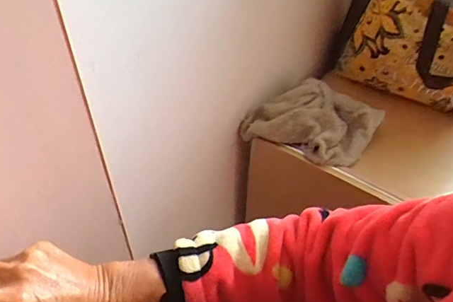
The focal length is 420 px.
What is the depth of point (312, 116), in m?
0.681
